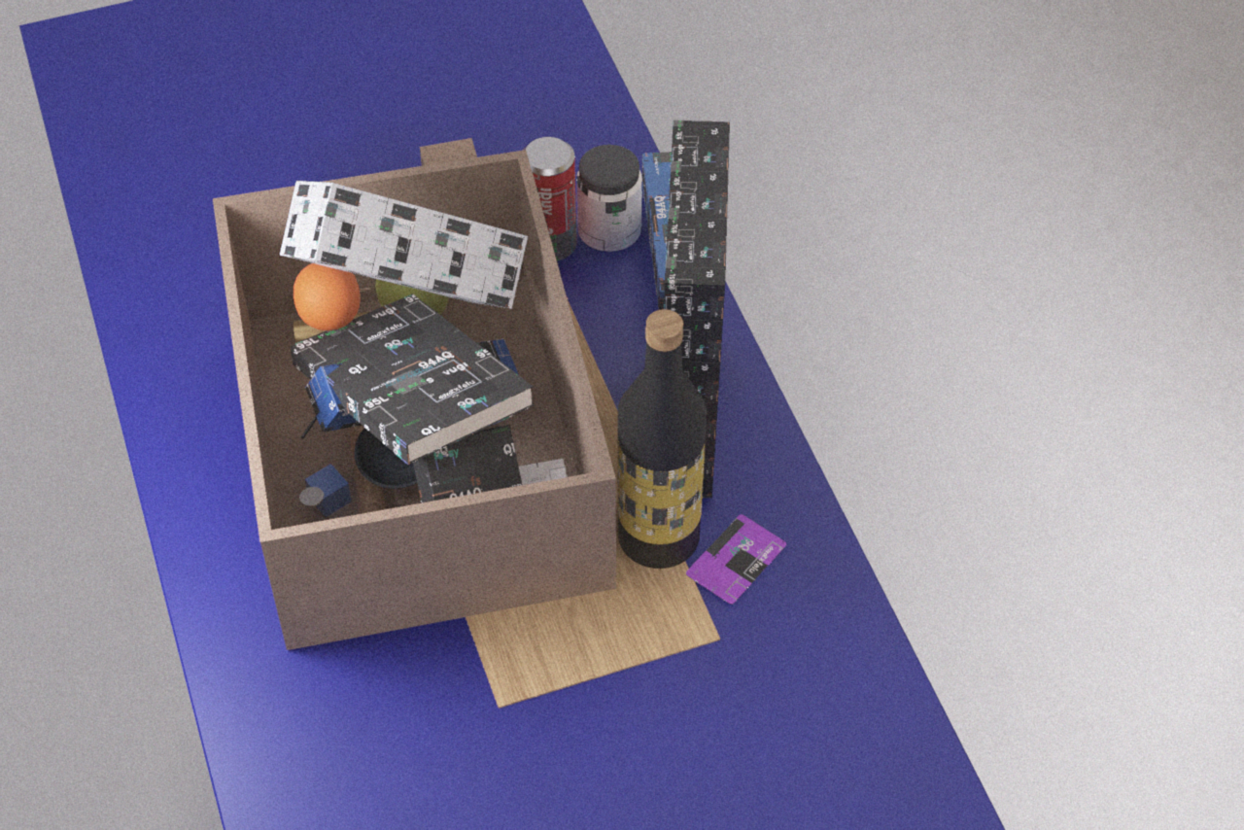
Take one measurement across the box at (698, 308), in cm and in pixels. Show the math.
Physical span ≈ 4.9 cm
Endpoints: (664, 307), (723, 310)
Apparent span = √((723 - 664)² + (310 - 307)²) = 59 px
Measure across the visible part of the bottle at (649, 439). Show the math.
Physical span ≈ 7.4 cm
Endpoints: (618, 439), (705, 439)
Apparent span = 705 - 618 = 87 px
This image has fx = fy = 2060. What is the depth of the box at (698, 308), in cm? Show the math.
Distance = focal length × physical span / apparent span = 2060 × 4.9 / 59 = 171.1 cm
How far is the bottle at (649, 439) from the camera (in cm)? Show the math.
Distance = focal length × physical span / apparent span = 2060 × 7.4 / 87 = 175.2 cm
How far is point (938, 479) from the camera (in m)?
3.08
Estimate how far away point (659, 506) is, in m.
1.80
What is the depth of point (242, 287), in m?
2.02
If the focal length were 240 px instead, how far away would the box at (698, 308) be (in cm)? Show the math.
Distance = focal length × physical span / apparent span = 240 × 4.9 / 59 = 19.9 cm
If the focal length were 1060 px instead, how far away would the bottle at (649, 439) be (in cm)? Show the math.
Distance = focal length × physical span / apparent span = 1060 × 7.4 / 87 = 90.2 cm
